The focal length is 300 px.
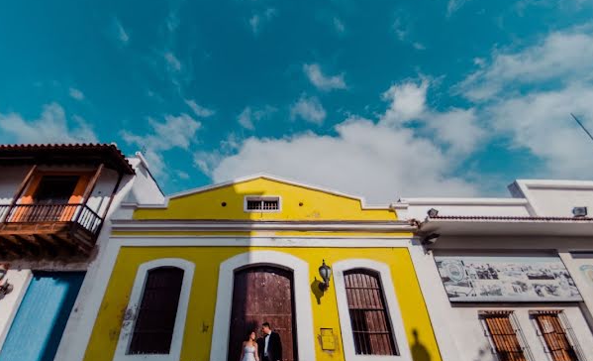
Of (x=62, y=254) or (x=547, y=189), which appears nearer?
(x=62, y=254)

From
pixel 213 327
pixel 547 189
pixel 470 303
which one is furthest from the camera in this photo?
pixel 547 189

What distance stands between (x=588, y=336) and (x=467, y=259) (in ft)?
11.1

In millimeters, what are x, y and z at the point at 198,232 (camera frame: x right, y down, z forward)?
(-3048, 1652, 8569)

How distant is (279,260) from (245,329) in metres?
2.07

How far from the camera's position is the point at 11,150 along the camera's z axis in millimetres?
9068

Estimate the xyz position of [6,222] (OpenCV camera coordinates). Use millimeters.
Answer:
(-8420, 1252, 7482)

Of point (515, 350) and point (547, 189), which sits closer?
point (515, 350)

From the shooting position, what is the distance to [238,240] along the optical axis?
8.56m

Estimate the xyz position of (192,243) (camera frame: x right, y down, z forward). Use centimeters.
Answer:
(-316, 194, 835)

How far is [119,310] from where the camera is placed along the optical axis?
7007mm

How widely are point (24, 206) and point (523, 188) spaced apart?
16.1m

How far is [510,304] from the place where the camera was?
853 cm

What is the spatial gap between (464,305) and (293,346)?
4.75 meters

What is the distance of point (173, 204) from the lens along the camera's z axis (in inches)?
359

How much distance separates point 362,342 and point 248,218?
182 inches

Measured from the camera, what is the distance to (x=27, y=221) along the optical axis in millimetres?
7769

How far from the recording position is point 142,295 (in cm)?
736

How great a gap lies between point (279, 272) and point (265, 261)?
53 centimetres

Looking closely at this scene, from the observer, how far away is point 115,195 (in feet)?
31.0

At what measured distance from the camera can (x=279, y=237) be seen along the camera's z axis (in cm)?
876

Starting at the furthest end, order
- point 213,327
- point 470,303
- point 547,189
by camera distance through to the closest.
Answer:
point 547,189
point 470,303
point 213,327
